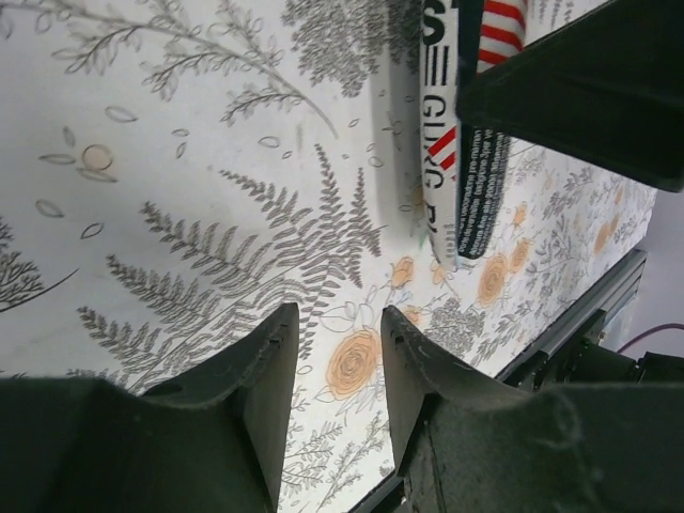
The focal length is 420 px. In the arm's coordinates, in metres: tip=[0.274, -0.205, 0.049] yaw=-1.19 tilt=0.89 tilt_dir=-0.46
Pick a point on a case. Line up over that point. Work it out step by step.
Case: pixel (470, 160)
Where the gripper would land: (275, 283)
Gap right in the picture ≈ 0.066 m
Gap up in the picture ≈ 0.051 m
Picture right, in the arm's axes = (cos(yaw), sin(yaw)) = (cos(-1.19), sin(-1.19)) = (0.372, -0.928)
Picture up, in the arm's axes = (-sin(yaw), cos(yaw)) = (0.928, 0.372)
Move = gap right × picture right + gap up × picture up = 0.066 × (0.372, -0.928) + 0.051 × (0.928, 0.372) = (0.072, -0.042) m
Target = tip + move = (0.274, -0.205) + (0.072, -0.042) = (0.346, -0.247) m
Distance to move = √(0.072² + (-0.042)²) = 0.083 m
Lined up before moving (within 0.02 m)? 0.083 ≥ 0.02, so no
